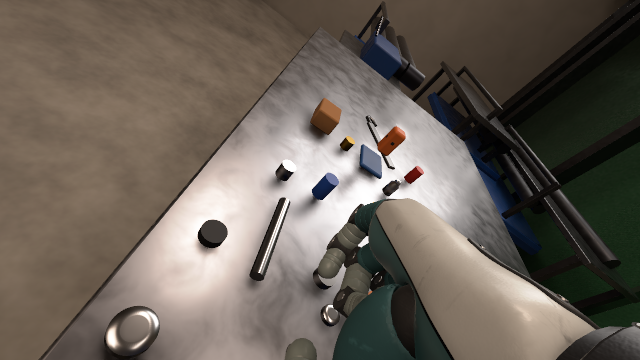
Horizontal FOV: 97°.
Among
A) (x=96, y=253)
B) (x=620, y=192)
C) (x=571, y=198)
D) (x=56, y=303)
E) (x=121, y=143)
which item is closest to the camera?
(x=56, y=303)

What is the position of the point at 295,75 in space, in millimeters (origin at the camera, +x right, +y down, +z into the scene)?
(-73, -310, 848)

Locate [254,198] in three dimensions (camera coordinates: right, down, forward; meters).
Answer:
(-0.105, 0.030, 0.457)

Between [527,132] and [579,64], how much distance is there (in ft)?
4.19

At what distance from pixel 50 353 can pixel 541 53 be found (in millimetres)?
5085

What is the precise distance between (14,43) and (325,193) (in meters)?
1.80

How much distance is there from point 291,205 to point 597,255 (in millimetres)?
2407

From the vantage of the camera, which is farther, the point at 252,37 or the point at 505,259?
the point at 252,37

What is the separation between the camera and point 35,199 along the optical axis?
101.9 cm

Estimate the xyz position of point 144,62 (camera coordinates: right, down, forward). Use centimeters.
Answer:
(-109.7, -73.5, 178.9)

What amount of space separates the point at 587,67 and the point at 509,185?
5.010 feet

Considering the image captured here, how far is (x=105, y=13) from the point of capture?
6.123ft

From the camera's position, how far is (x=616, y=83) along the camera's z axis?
3314 millimetres

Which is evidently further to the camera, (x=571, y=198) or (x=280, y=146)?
(x=571, y=198)

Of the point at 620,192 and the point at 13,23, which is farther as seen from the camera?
the point at 620,192

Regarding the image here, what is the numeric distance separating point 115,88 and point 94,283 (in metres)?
1.06

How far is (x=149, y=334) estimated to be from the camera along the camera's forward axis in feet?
0.86

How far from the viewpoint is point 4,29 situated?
4.494 feet

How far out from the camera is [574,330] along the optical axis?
0.06 meters

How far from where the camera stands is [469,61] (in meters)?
3.97

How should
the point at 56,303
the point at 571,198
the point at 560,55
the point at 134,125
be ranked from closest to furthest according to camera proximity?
the point at 56,303 < the point at 134,125 < the point at 571,198 < the point at 560,55

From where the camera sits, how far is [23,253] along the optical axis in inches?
35.87

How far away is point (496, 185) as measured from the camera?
2.76 m
